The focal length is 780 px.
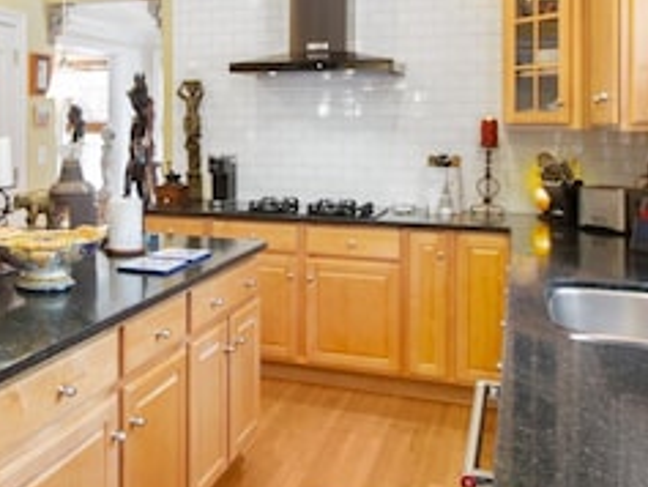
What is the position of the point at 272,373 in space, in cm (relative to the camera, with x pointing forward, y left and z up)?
(442, 32, -69)

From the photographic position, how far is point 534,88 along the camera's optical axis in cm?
391

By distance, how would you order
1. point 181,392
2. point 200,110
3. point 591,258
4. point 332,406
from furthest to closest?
point 200,110 → point 332,406 → point 591,258 → point 181,392

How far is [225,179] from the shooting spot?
4.71 metres

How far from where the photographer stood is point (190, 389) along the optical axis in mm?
2541

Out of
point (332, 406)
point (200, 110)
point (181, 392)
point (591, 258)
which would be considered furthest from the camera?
point (200, 110)

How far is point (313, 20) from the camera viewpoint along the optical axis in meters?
4.32

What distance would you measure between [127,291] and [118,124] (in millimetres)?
4788

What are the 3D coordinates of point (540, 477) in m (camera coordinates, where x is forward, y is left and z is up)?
(1.24, -0.29, -0.32)

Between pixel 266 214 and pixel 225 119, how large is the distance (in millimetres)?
898

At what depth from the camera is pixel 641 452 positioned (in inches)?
53.7

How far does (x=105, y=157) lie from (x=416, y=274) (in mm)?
3318

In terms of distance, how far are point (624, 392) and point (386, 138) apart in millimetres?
3121

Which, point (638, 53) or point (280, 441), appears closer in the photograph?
point (638, 53)

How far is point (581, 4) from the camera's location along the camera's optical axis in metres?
3.60

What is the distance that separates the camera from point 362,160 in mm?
4674

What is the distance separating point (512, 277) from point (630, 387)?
3.59ft

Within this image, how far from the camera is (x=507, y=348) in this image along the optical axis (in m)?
1.92

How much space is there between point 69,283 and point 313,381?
7.88 ft

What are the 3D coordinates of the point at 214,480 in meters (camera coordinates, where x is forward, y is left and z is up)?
(2.84, 0.40, -0.81)

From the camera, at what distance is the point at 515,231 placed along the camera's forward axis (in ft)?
12.8

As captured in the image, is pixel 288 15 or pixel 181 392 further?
pixel 288 15
